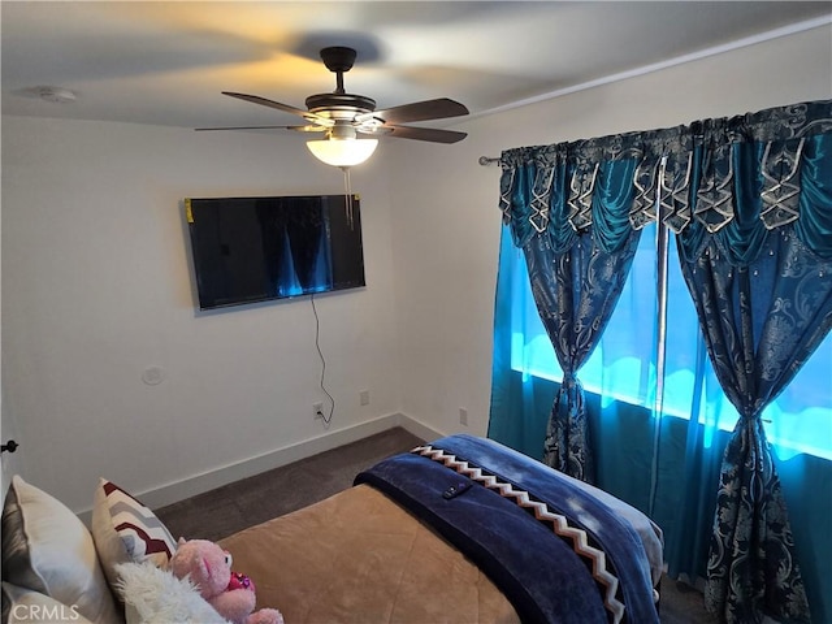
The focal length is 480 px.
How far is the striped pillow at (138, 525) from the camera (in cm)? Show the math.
Edge pixels: (100, 479), (164, 567)
Real size ≈ 30.6 cm
Apparent size = √((164 − 100)² + (567 − 479)²) = 109 px
Distance from the camera = focal length × real size / apparent size = 480 × 30.6 / 109 = 134.8 cm
